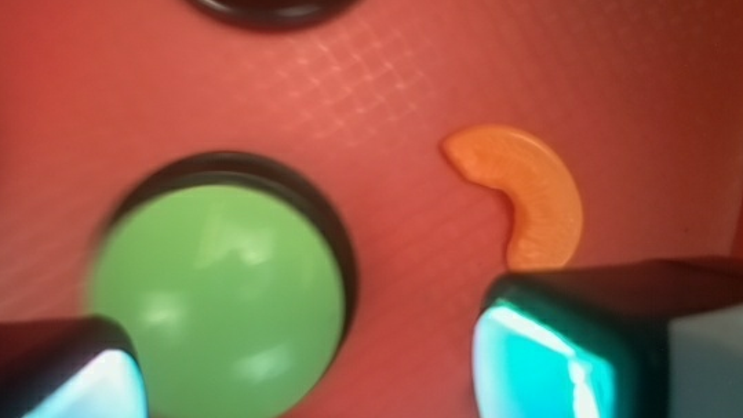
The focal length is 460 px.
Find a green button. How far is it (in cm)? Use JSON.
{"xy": [219, 306], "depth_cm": 12.3}
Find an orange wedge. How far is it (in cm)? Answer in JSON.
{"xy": [523, 188], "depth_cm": 14.9}
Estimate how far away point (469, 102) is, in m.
0.159
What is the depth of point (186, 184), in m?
0.126
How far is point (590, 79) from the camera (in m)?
0.163
